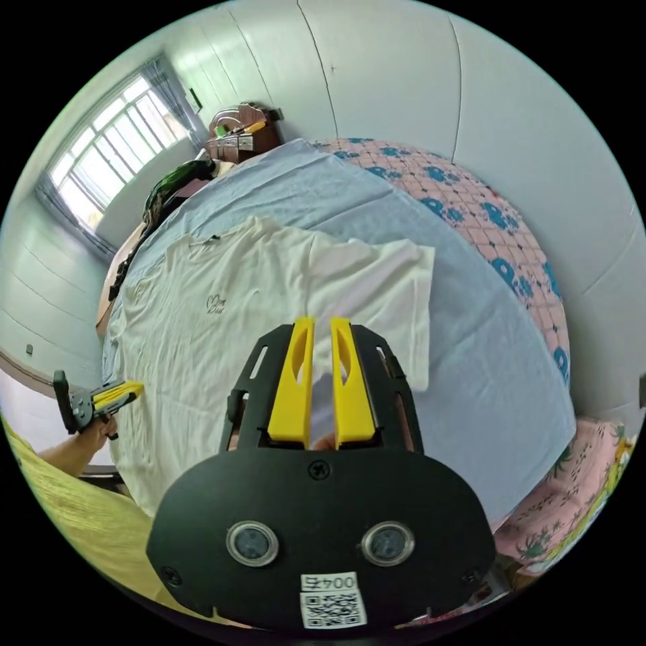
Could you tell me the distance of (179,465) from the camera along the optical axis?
22.6 centimetres

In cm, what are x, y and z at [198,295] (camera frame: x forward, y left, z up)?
(34.3, 25.5, 7.0)

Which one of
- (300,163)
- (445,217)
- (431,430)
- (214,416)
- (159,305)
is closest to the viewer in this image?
(431,430)

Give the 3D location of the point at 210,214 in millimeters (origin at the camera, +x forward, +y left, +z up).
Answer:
(470, 344, 360)

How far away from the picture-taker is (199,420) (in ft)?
0.817

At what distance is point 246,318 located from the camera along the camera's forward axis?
0.288 m

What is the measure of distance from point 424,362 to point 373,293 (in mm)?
119

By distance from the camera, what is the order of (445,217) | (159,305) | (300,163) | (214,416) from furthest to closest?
(300,163)
(159,305)
(445,217)
(214,416)

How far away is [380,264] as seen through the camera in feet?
0.900

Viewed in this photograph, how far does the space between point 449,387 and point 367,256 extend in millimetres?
228

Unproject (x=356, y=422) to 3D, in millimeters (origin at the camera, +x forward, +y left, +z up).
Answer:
(63, -13, -34)

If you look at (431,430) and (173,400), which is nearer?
(431,430)

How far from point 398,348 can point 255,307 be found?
22.0cm

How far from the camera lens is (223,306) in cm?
31.2

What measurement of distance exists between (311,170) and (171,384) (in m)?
0.638

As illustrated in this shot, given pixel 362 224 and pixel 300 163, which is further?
pixel 300 163

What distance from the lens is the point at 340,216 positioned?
0.334 metres

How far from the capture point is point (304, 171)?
43.9 centimetres

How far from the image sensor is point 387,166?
38.8cm

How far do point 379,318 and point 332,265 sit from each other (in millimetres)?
109

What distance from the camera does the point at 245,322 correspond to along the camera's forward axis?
286 mm

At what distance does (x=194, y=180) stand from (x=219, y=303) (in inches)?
63.32

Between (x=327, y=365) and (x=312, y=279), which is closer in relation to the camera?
(x=327, y=365)
